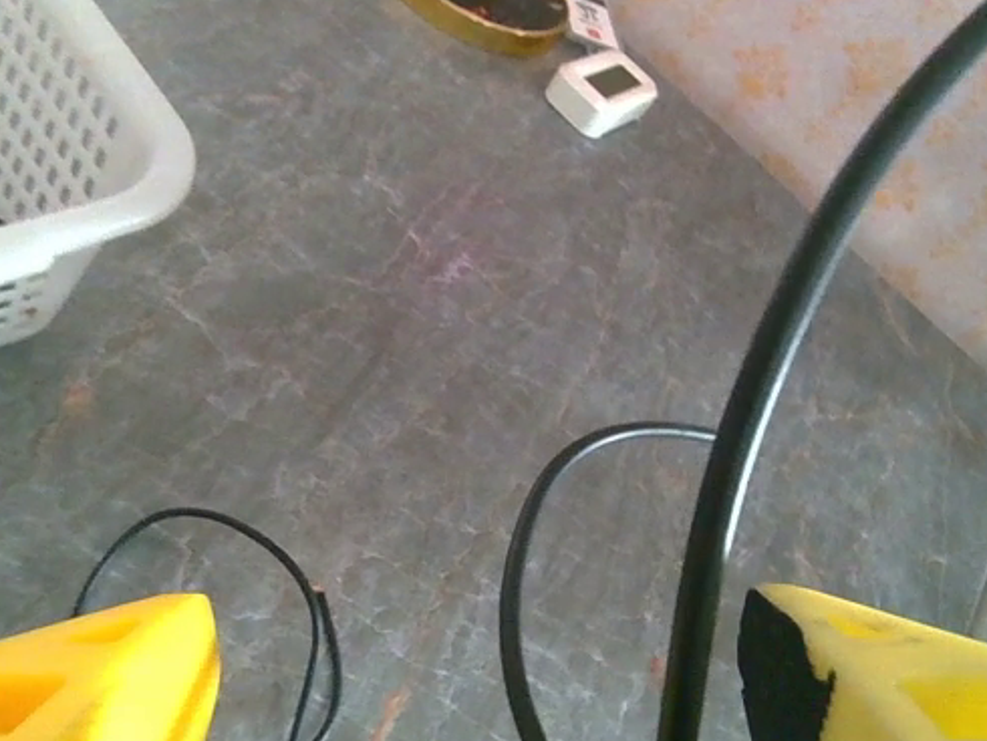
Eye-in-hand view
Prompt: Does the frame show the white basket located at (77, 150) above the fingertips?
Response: yes

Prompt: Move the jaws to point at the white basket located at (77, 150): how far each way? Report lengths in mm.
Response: left by 145 millimeters; up by 9 millimeters

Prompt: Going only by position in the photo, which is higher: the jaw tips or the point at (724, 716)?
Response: the jaw tips

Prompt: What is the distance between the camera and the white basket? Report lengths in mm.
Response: roughly 287 millimeters

